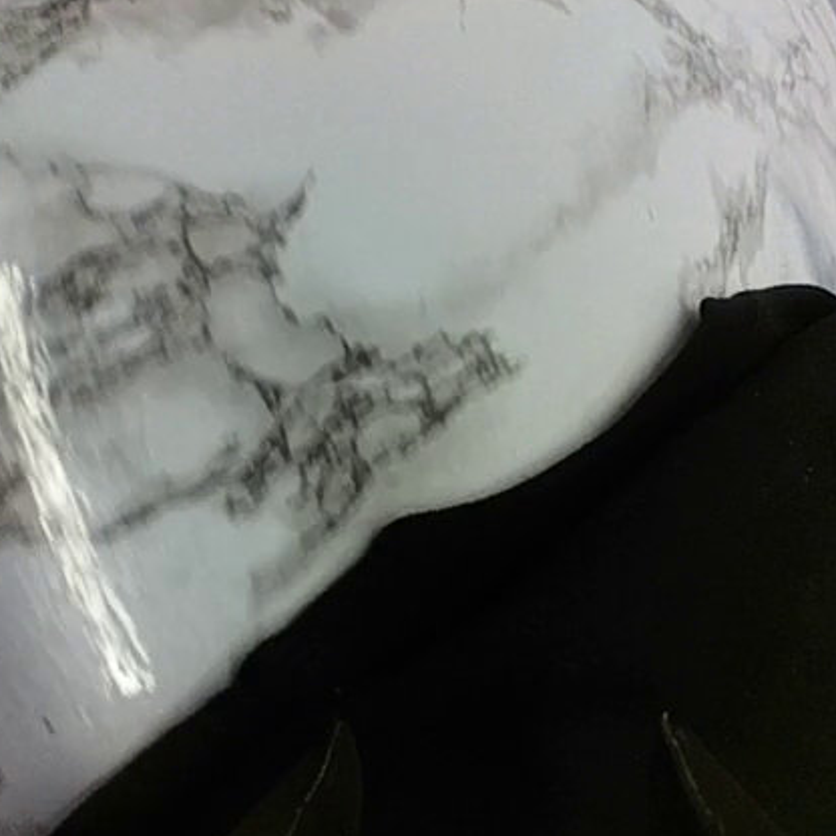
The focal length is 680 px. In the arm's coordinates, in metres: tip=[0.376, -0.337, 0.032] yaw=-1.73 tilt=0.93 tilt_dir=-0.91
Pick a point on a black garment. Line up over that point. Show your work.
Black garment: pixel (696, 571)
Spot straight below the gripper: (425, 735)
Gap right in the image ≈ 0.085 m
Gap up in the image ≈ 0.025 m
Image right, in the arm's axes = (cos(yaw), sin(yaw)) = (cos(-1.73), sin(-1.73)) = (-0.159, -0.987)
Image up, in the arm's axes = (-sin(yaw), cos(yaw)) = (0.987, -0.159)
Move = gap right × image right + gap up × image up = 0.085 × (-0.159, -0.987) + 0.025 × (0.987, -0.159) = (0.011, -0.088) m
New position = tip + move = (0.376, -0.337) + (0.011, -0.088) = (0.387, -0.425) m
Length of the move = √(0.011² + (-0.088)²) = 0.089 m
Already lined up (within 0.02 m)? 0.089 ≥ 0.02, so no
